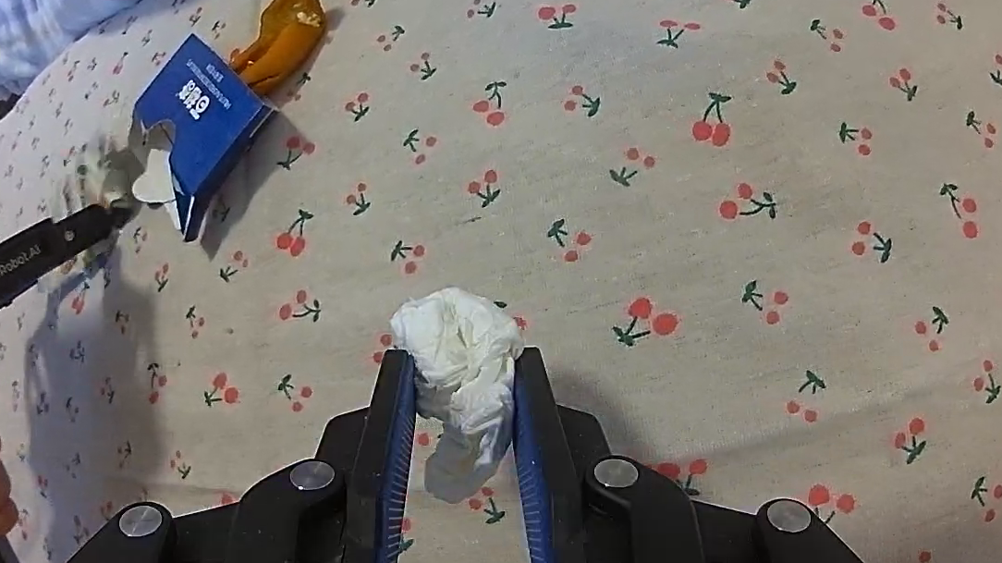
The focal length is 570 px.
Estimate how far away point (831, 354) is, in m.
0.13
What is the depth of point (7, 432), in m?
0.24
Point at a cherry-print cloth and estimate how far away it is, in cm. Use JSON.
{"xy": [724, 79], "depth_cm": 16.8}
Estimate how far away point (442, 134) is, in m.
0.20
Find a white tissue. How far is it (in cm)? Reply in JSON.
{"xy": [461, 341], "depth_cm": 11.8}
